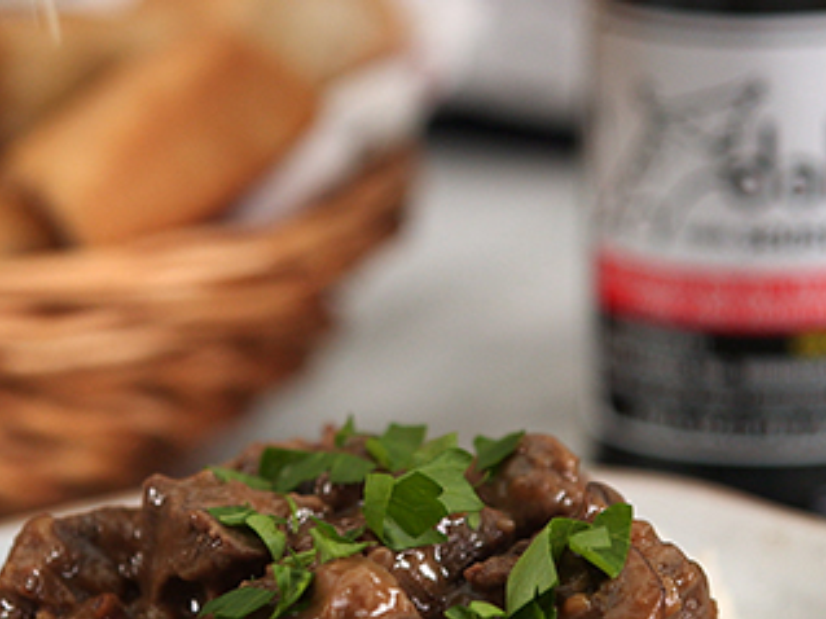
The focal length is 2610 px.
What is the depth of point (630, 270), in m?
0.52
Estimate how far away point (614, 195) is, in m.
0.52
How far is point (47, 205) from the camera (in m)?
0.55
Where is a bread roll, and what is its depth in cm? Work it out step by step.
Location: (164, 138)
Edge pixels: (32, 192), (304, 81)
Size in the image = sqrt((304 - 32)**2 + (192 - 81)**2) = 294 px
True size ~ 6.3 cm
Distance from the camera = focal length * true size / size in the image = 2610 * 6.3 / 294 = 55.9 cm
